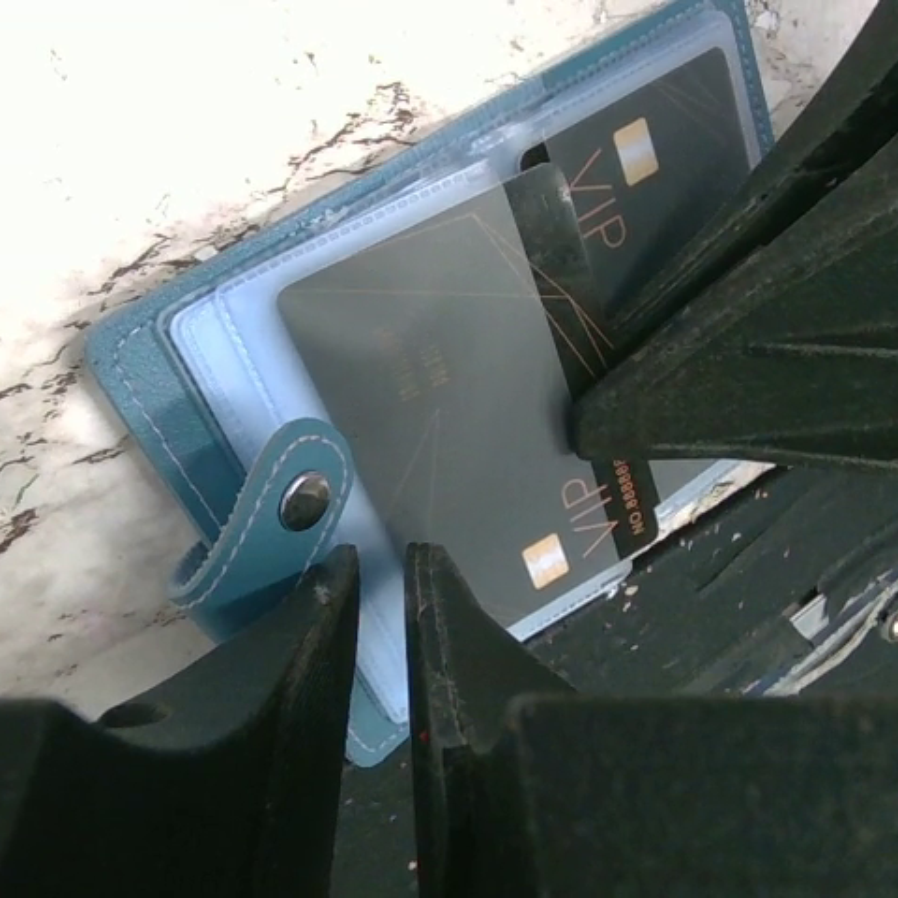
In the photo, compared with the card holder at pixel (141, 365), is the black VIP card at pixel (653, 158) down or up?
up
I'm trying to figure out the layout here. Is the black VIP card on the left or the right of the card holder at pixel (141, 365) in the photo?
right
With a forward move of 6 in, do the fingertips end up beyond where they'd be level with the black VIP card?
yes
